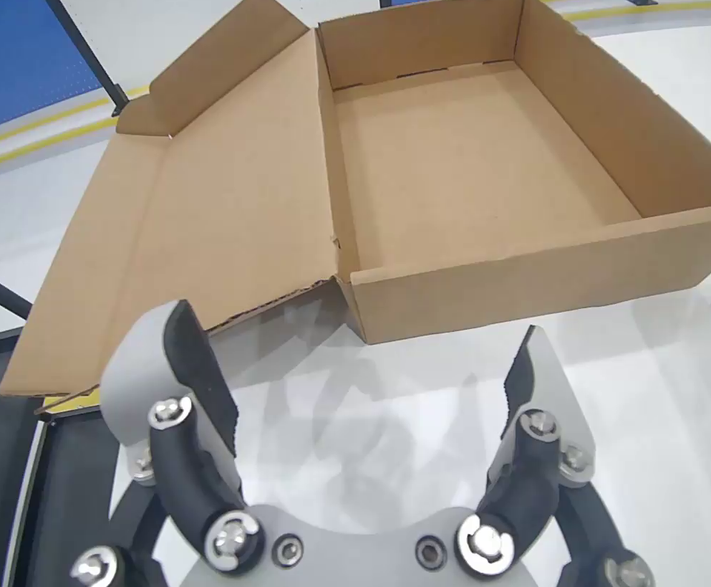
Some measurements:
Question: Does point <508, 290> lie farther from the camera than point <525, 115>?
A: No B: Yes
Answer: A

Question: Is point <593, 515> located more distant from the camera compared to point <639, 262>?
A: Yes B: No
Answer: B

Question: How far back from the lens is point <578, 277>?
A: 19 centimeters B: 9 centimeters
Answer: A

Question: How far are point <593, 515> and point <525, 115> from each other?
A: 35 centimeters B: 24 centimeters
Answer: A

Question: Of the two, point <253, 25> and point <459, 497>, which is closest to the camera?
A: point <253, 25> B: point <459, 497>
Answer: B

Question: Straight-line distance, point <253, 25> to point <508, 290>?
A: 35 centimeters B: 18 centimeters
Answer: A

